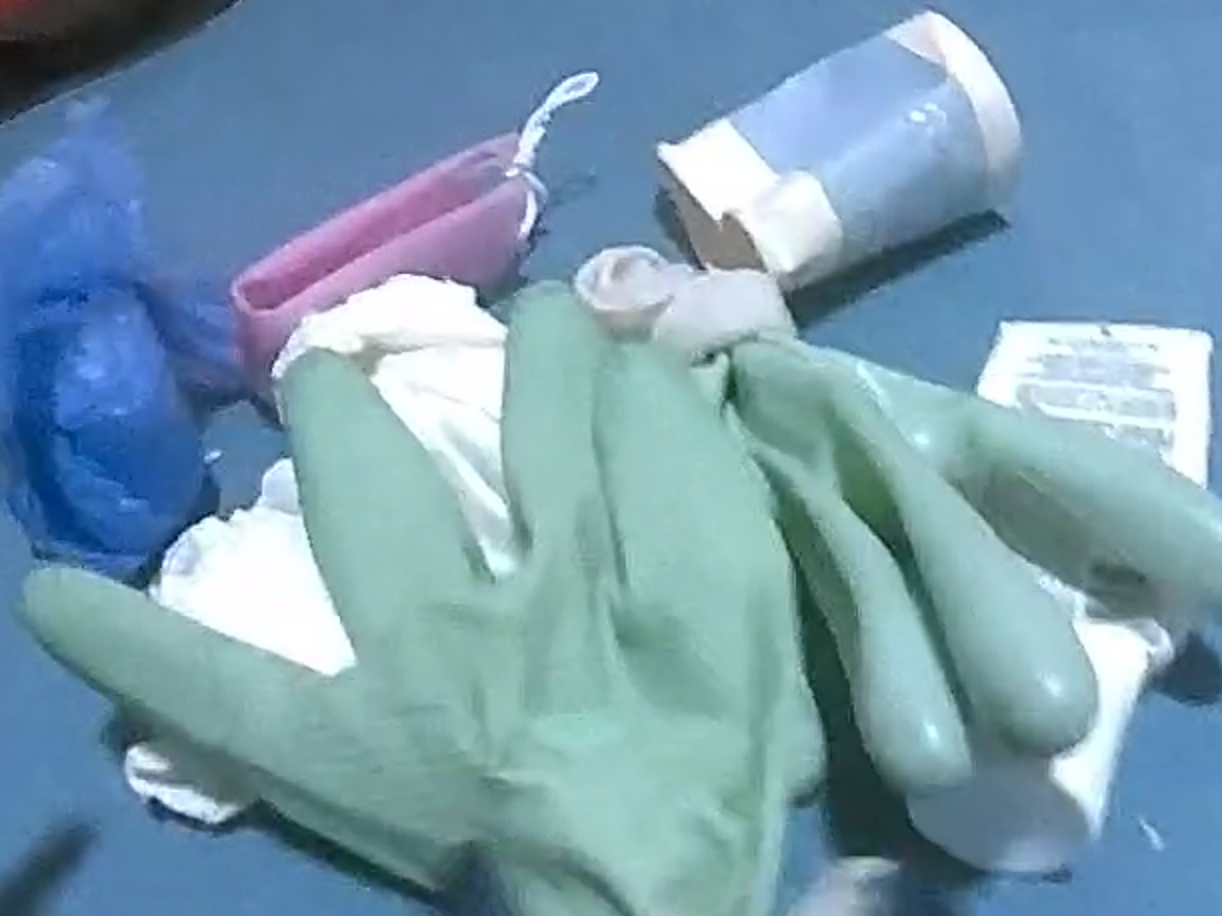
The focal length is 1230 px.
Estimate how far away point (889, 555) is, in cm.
16.6
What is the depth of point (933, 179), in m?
0.260
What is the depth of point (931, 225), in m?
0.270
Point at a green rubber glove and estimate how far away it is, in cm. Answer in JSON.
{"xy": [595, 721], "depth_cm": 16.2}
